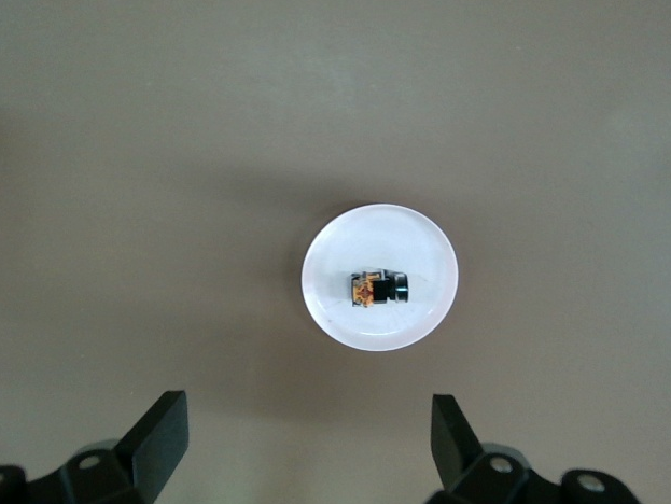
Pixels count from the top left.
Let me know the depth of the plate. If something is missing from the image, reply 'absent'.
52.4 cm
From the viewpoint of this shot, is the surface at x=602, y=371 under 42 cm away? Reply YES or NO.
NO
Does the surface at x=40, y=463 appear closer to the camera than the surface at x=359, y=289 in this picture? Reply YES or NO.
NO
